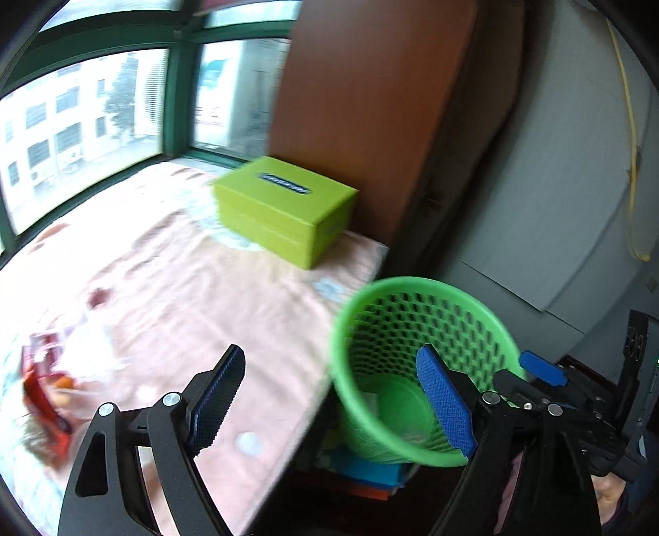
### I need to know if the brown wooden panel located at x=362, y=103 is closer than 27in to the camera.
Yep

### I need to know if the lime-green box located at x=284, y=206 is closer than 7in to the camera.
Nope

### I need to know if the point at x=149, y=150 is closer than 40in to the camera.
Yep

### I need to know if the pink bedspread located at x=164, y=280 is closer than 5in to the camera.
Nope

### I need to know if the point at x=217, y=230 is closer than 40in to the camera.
Yep

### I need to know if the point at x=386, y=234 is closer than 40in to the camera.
Yep

